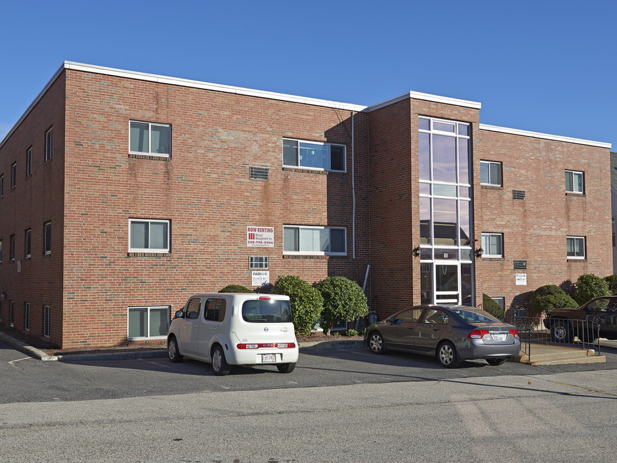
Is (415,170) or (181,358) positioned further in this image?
(415,170)

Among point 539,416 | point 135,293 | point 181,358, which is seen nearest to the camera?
point 539,416

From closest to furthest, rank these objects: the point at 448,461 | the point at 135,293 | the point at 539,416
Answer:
the point at 448,461, the point at 539,416, the point at 135,293

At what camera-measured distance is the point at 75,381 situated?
1205cm

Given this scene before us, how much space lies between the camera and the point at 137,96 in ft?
60.1

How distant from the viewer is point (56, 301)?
687 inches

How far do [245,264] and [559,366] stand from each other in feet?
30.2

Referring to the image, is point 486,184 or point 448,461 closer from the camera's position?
point 448,461

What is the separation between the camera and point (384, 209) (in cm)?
2128

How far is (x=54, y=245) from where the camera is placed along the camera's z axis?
18046 mm

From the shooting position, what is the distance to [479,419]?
889 cm

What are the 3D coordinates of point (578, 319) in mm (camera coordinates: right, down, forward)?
(8441, 2749, 20095)

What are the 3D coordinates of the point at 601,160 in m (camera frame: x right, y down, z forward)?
(12.60, -3.05, 27.75)

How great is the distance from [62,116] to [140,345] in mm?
6639

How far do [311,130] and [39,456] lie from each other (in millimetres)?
15773

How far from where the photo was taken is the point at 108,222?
17.7 meters

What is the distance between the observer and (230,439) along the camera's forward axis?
7.59 meters

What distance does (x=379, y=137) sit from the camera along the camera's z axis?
70.8 feet

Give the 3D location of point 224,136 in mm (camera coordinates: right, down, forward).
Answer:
(-2549, -2855, 19432)

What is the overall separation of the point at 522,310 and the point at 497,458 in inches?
744

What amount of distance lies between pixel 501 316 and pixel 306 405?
14637mm

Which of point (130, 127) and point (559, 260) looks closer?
point (130, 127)

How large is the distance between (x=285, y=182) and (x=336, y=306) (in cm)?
426
